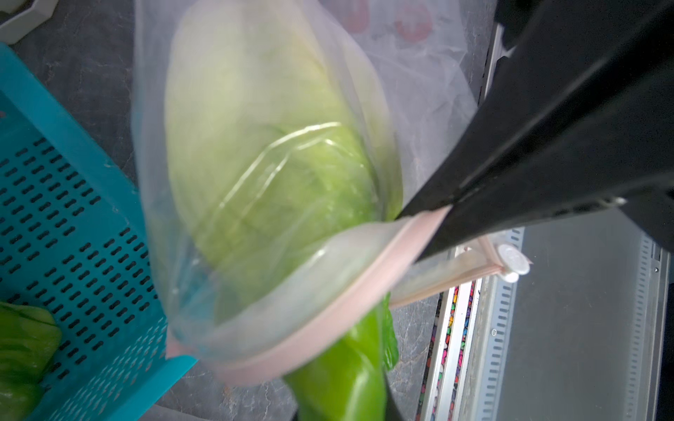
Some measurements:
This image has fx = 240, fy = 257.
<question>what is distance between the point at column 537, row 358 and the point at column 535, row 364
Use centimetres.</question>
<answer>roughly 1.1 cm</answer>
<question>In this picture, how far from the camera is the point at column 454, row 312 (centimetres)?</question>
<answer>roughly 35.1 cm</answer>
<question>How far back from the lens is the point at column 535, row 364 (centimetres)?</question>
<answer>roughly 39.8 cm</answer>
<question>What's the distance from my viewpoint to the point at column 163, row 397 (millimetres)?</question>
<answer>roughly 234 mm</answer>
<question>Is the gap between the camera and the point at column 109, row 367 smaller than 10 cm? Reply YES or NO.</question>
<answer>NO</answer>
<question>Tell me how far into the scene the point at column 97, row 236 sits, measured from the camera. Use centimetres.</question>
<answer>roughly 22.2 cm</answer>
